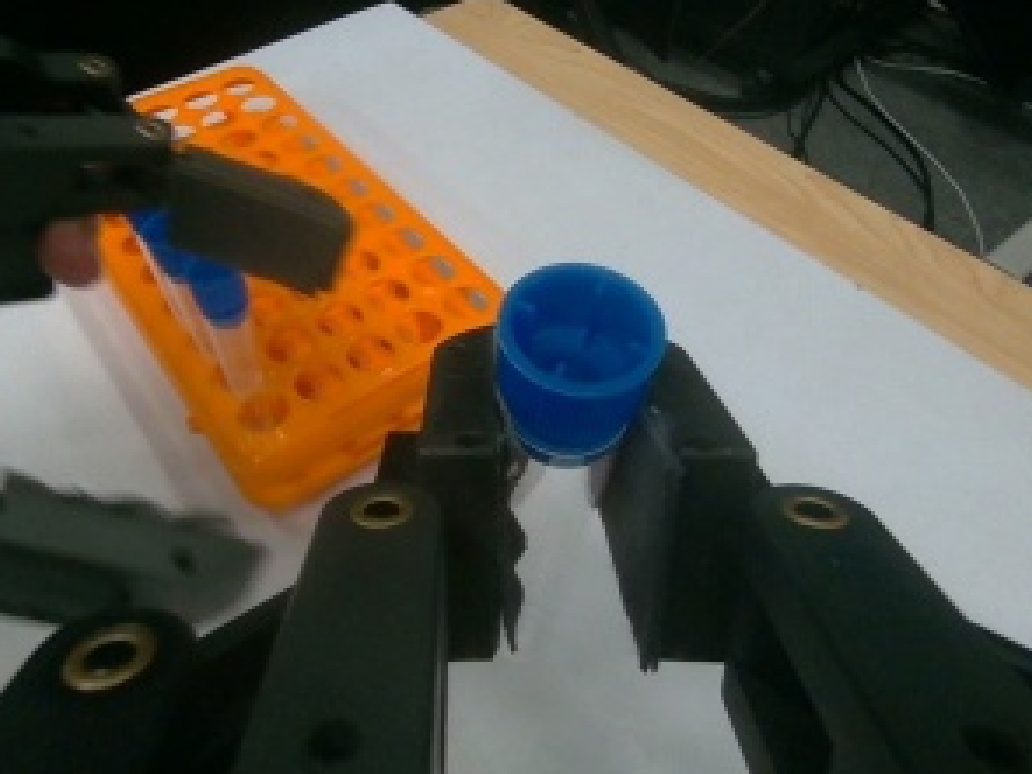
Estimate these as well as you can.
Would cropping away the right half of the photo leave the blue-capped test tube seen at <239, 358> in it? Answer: yes
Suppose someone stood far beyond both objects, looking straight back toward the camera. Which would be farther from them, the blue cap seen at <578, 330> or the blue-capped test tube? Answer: the blue cap
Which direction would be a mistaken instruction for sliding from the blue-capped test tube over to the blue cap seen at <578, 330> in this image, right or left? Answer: left
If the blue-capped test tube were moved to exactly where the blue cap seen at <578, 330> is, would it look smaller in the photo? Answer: no
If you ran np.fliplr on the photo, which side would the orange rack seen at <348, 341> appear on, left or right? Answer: right
